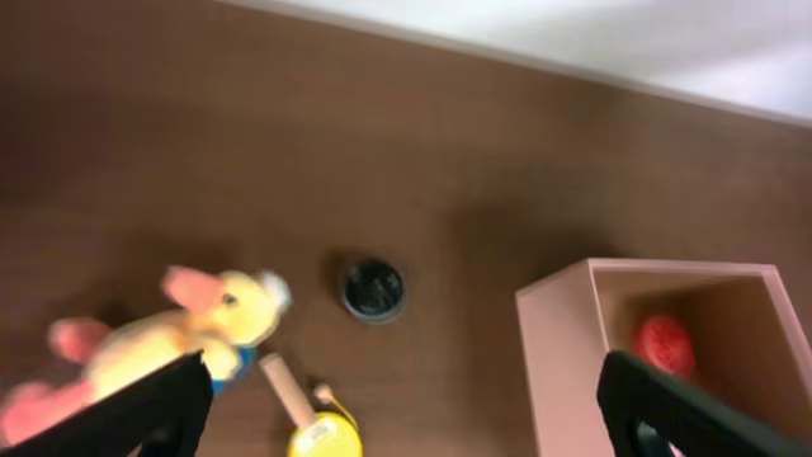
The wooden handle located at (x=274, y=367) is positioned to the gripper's left.
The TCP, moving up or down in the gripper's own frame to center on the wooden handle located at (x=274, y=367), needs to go 153 mm down.
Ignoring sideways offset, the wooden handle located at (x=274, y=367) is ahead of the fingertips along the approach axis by 157 mm.
